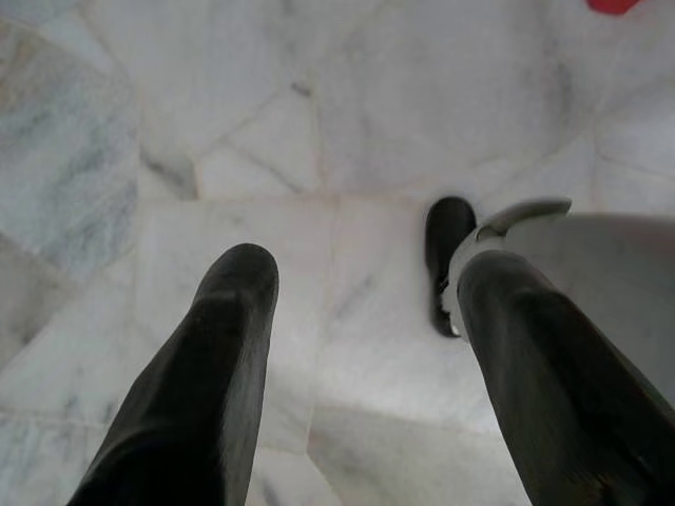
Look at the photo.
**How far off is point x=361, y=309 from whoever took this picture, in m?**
0.644 m from the camera.

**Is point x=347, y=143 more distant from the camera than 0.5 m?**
Yes

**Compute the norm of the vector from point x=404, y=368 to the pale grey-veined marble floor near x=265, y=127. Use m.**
Around 0.417 m.

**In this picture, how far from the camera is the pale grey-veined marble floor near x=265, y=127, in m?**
Depth: 0.647 m.

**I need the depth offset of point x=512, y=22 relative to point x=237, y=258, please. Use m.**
The gap is 0.498 m.

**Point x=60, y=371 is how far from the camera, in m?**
Point x=60, y=371 sits about 0.716 m away.

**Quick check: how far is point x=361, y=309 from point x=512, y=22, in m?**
That's roughly 0.458 m.

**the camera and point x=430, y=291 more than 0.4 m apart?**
Yes

